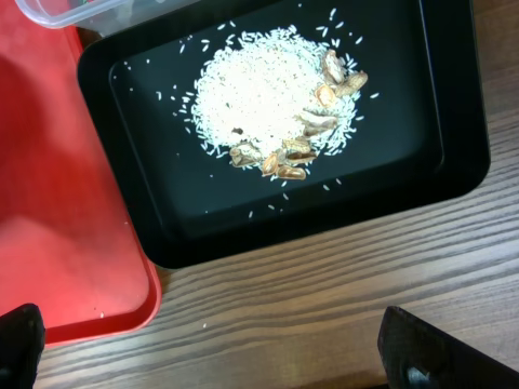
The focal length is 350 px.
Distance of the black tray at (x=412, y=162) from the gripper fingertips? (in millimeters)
around 262 millimeters

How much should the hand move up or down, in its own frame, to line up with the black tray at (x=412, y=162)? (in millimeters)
25 millimeters down

